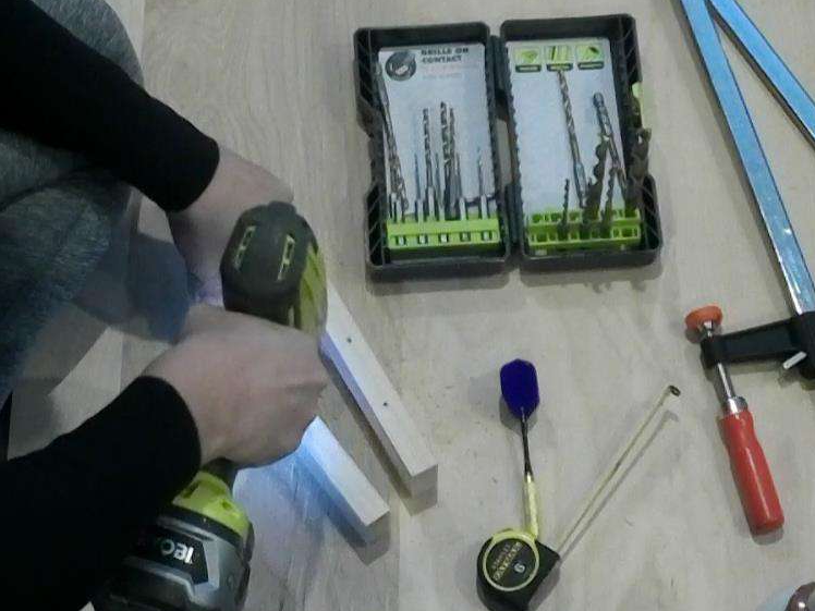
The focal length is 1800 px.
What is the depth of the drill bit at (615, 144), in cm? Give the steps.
Edges: (598, 93), (611, 209)
Real size ≈ 11.5 cm
Size in pixels = √((611 - 598)² + (209 - 93)²) = 117 px
Depth = focal length × real size / size in pixels = 1800 × 11.5 / 117 = 176.9 cm
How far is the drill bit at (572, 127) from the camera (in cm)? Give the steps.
Edges: (561, 71), (583, 198)
Real size ≈ 13.0 cm
Size in pixels = √((583 - 561)² + (198 - 71)²) = 129 px
Depth = focal length × real size / size in pixels = 1800 × 13.0 / 129 = 181.4 cm
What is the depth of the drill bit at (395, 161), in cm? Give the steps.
Edges: (382, 93), (407, 215)
Real size ≈ 12.4 cm
Size in pixels = √((407 - 382)² + (215 - 93)²) = 125 px
Depth = focal length × real size / size in pixels = 1800 × 12.4 / 125 = 178.6 cm
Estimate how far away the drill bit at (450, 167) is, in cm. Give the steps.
Edges: (448, 104), (455, 219)
Real size ≈ 11.5 cm
Size in pixels = √((455 - 448)² + (219 - 104)²) = 115 px
Depth = focal length × real size / size in pixels = 1800 × 11.5 / 115 = 180.0 cm
